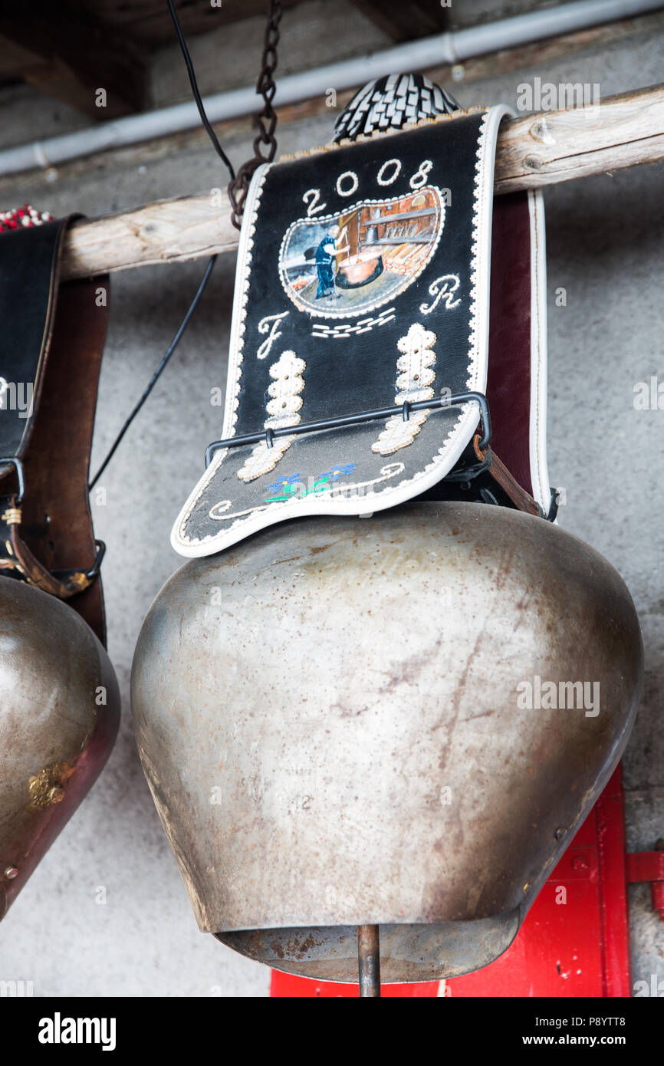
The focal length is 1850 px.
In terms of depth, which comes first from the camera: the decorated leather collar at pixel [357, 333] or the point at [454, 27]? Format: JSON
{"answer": "decorated leather collar at pixel [357, 333]"}
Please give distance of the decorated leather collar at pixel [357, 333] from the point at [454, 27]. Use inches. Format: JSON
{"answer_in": 16.1}
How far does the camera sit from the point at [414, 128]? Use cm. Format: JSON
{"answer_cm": 127.7}
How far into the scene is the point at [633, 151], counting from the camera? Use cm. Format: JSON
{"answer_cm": 123.2}
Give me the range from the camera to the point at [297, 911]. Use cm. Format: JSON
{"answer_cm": 105.4}
